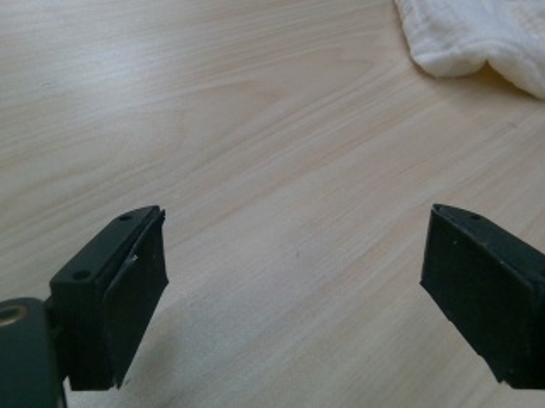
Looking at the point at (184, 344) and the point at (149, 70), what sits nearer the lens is the point at (184, 344).
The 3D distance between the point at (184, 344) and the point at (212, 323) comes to 1 cm.
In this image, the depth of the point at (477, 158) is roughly 21 cm.
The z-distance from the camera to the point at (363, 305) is 14 cm.
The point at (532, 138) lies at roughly 23 cm from the camera.
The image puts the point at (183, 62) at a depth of 21 cm.
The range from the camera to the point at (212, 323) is 13 cm.
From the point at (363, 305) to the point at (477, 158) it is 12 cm.
